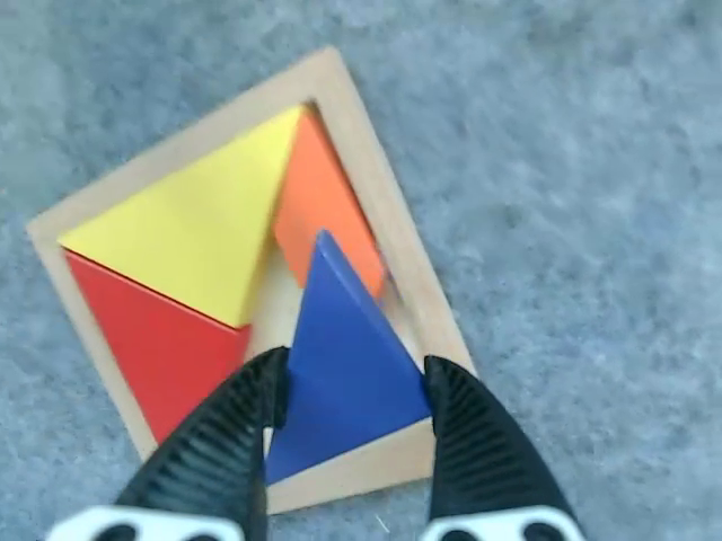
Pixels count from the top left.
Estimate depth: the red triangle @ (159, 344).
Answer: 163 mm
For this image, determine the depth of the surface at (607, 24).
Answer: 121 mm
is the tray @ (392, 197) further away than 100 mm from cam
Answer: yes
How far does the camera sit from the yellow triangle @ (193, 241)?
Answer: 153 mm
